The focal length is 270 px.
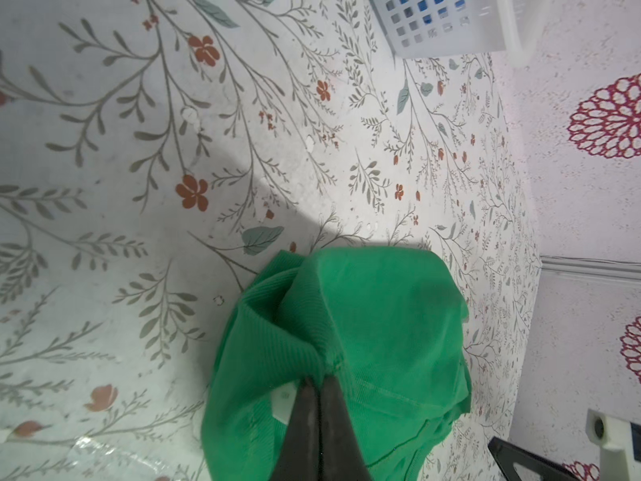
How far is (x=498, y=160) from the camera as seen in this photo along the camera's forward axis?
1.600 ft

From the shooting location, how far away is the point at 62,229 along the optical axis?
0.118m

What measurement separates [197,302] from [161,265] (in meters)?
0.028

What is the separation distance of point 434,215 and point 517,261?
425 millimetres

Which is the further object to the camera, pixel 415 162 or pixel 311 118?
pixel 415 162

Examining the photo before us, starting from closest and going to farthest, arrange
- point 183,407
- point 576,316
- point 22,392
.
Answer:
point 22,392, point 183,407, point 576,316

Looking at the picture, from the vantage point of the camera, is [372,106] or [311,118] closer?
[311,118]

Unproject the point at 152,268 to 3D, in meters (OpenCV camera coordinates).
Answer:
(-0.088, 0.014, 0.142)

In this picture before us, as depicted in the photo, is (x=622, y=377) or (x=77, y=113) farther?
(x=622, y=377)

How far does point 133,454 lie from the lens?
0.464ft

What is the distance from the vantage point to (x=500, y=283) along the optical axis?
1.771 feet

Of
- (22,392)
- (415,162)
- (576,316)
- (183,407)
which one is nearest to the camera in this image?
(22,392)

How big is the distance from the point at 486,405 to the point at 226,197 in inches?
24.49

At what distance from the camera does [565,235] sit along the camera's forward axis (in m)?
0.728

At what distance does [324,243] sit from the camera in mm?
220

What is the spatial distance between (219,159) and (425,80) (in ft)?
0.867

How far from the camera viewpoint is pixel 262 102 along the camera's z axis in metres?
0.176

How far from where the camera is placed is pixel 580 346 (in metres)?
0.703

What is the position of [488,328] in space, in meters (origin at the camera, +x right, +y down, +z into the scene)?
(0.317, 0.155, 0.505)

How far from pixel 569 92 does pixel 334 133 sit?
0.510 metres

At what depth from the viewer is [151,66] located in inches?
5.34

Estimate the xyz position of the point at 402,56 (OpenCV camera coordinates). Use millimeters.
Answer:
(78, -166, 257)

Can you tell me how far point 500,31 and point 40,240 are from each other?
0.286m
